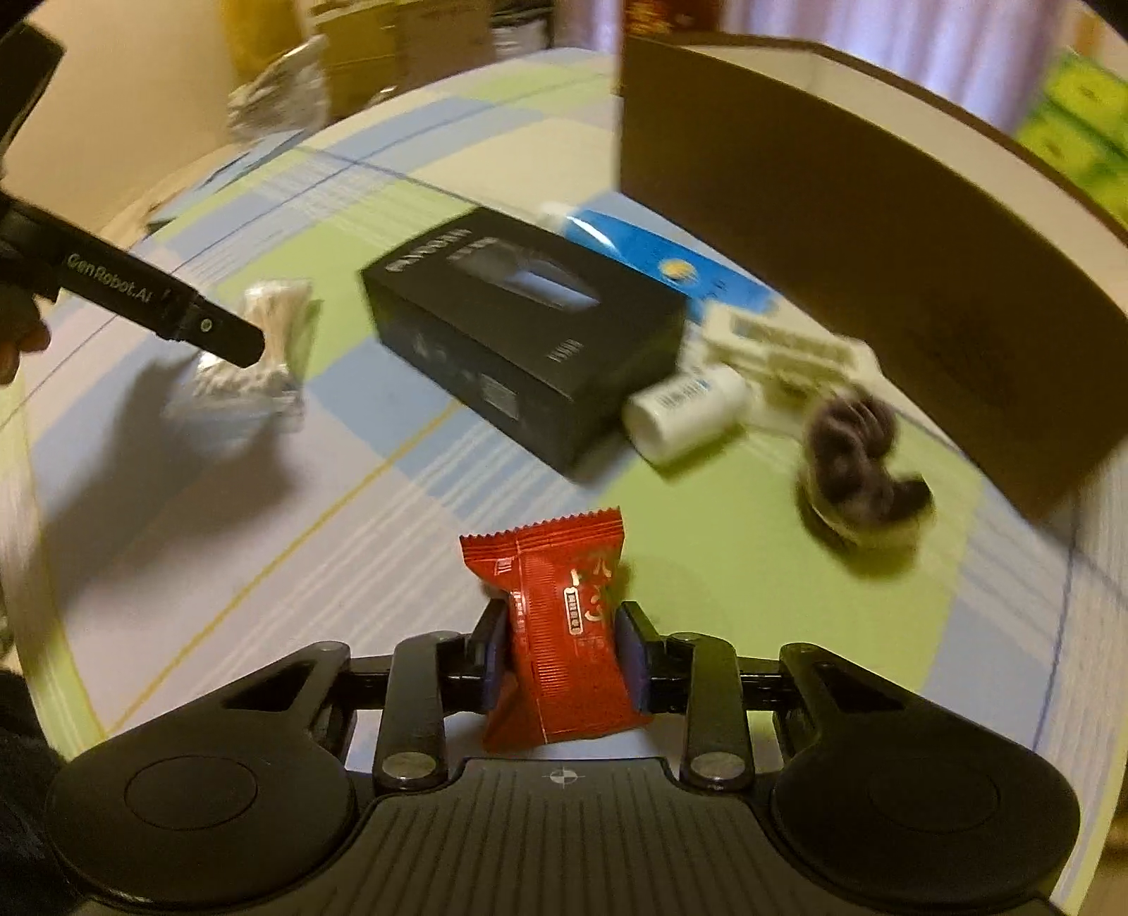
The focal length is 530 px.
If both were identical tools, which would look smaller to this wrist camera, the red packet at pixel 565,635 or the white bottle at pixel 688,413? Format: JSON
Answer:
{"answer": "the white bottle"}
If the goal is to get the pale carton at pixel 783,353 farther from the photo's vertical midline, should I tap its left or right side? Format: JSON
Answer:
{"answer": "left"}
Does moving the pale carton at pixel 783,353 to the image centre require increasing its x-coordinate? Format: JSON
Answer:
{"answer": "no"}
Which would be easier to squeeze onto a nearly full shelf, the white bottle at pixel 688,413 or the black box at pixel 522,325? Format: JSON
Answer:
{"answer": "the white bottle"}
